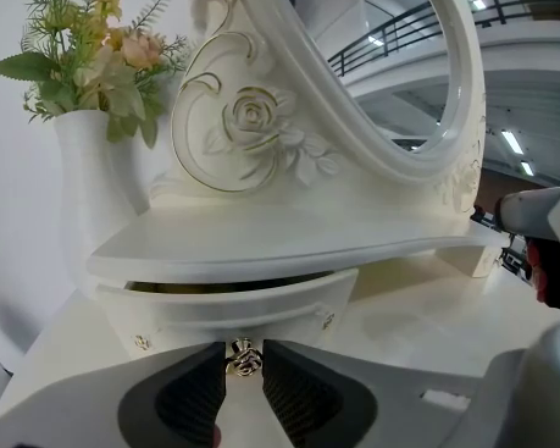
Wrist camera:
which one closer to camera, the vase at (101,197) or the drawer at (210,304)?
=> The drawer.
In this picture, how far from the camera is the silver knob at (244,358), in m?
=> 0.092 m.
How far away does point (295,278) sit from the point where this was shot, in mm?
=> 103 mm.
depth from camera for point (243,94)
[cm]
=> 17.3 cm.
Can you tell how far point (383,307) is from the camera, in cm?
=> 21.2 cm.
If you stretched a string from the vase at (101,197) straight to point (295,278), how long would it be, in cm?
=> 18.9 cm.
